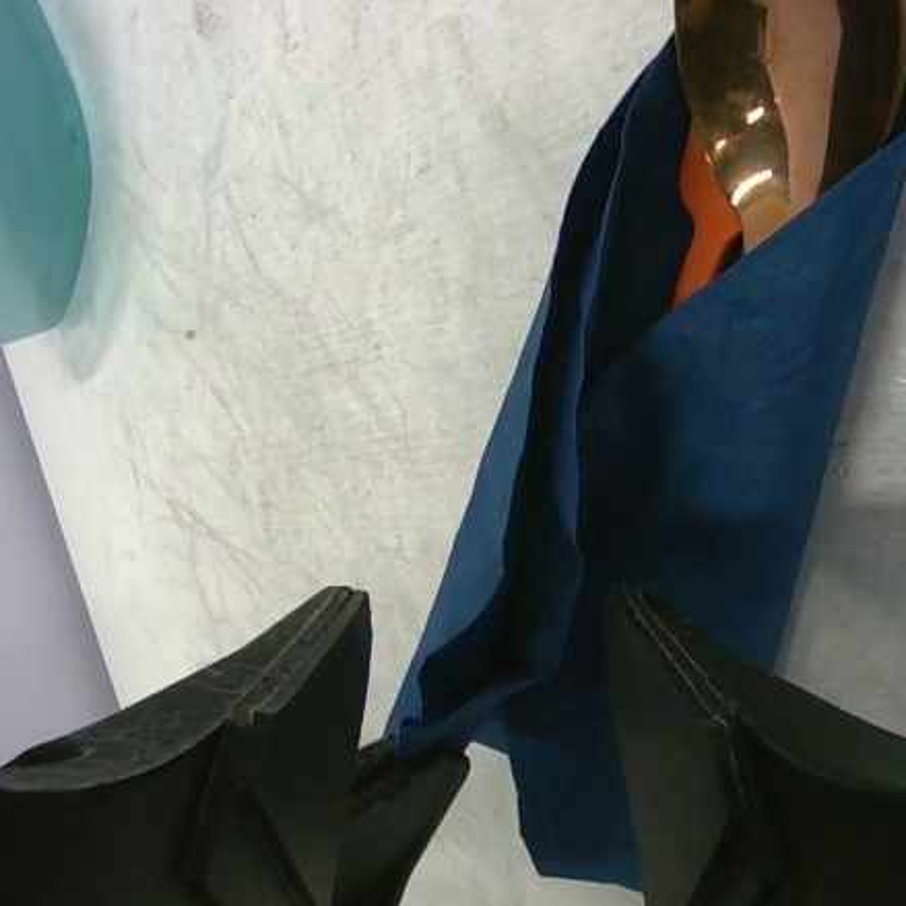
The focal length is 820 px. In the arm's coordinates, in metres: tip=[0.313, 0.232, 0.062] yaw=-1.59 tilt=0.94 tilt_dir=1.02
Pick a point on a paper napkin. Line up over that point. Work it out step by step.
Paper napkin: at (710, 475)
Spot straight below the gripper: (537, 565)
Gap right in the picture ≈ 0.019 m
Gap up in the picture ≈ 0.017 m
Picture right, in the arm's axes = (cos(yaw), sin(yaw)) = (cos(-1.59), sin(-1.59)) = (-0.019, -1.000)
Picture up, in the arm's axes = (-sin(yaw), cos(yaw)) = (1.000, -0.019)
Move = gap right * picture right + gap up * picture up = 0.019 * (-0.019, -1.000) + 0.017 * (1.000, -0.019) = (0.017, -0.019) m
Goal = tip + move = (0.313, 0.232) + (0.017, -0.019) = (0.330, 0.213) m
Distance to move = sqrt(0.017^2 + (-0.019)^2) = 0.025 m
Lined up before moving (within 0.02 m)? 0.025 >= 0.02, so no
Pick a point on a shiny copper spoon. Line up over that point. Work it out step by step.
Shiny copper spoon: at (793, 83)
Spot straight below the gripper: (537, 565)
Gap right in the picture ≈ 0.023 m
Gap up in the picture ≈ 0.084 m
Picture right, in the arm's axes = (cos(yaw), sin(yaw)) = (cos(-1.59), sin(-1.59)) = (-0.019, -1.000)
Picture up, in the arm's axes = (-sin(yaw), cos(yaw)) = (1.000, -0.019)
Move = gap right * picture right + gap up * picture up = 0.023 * (-0.019, -1.000) + 0.084 * (1.000, -0.019) = (0.084, -0.025) m
Goal = tip + move = (0.313, 0.232) + (0.084, -0.025) = (0.397, 0.207) m
Distance to move = sqrt(0.084^2 + (-0.025)^2) = 0.088 m
Lined up before moving (within 0.02 m)? 0.088 >= 0.02, so no
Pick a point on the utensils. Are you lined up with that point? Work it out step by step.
Utensils: at (752, 166)
Spot straight below the gripper: (537, 565)
Gap right in the picture ≈ 0.017 m
Gap up in the picture ≈ 0.072 m
Picture right, in the arm's axes = (cos(yaw), sin(yaw)) = (cos(-1.59), sin(-1.59)) = (-0.019, -1.000)
Picture up, in the arm's axes = (-sin(yaw), cos(yaw)) = (1.000, -0.019)
Move = gap right * picture right + gap up * picture up = 0.017 * (-0.019, -1.000) + 0.072 * (1.000, -0.019) = (0.072, -0.018) m
Goal = tip + move = (0.313, 0.232) + (0.072, -0.018) = (0.385, 0.214) m
Distance to move = sqrt(0.072^2 + (-0.018)^2) = 0.074 m
Lined up (within 0.02 m)? 0.074 >= 0.02, so no
